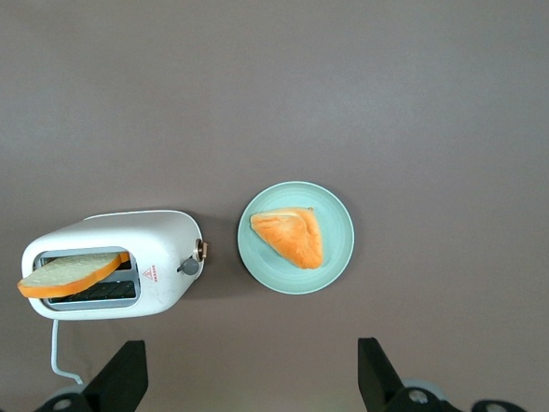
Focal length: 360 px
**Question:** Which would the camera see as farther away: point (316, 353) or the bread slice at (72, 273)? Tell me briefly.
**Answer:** Point (316, 353) is the farther one.

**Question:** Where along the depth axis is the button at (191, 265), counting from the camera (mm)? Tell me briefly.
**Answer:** Roughly 508 mm.

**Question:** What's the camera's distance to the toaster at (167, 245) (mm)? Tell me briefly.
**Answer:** It's roughly 495 mm from the lens.

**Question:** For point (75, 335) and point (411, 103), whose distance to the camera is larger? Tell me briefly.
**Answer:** Point (75, 335) is the more distant one.

